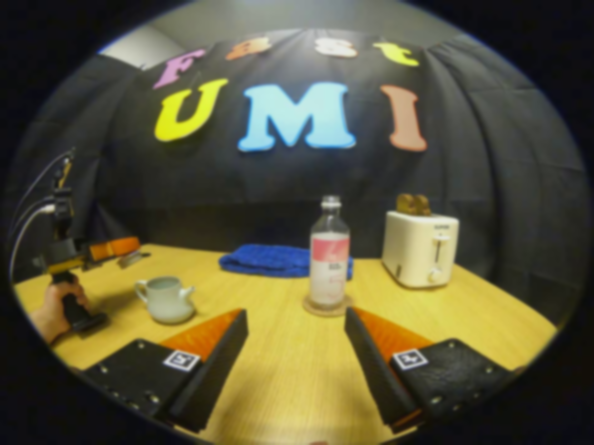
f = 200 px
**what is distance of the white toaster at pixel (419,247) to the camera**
31.9 cm

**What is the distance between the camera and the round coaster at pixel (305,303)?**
31.2 cm

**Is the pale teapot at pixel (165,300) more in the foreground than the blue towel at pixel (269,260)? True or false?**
true

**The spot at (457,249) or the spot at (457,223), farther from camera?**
the spot at (457,249)

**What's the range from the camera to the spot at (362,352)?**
8.9 cm

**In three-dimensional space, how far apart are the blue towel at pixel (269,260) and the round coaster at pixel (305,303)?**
18.0 cm

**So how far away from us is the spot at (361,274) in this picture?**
45.4 cm

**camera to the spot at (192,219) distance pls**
60.7 cm

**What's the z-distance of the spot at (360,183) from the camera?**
55.2 cm

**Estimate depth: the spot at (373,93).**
52.4 cm

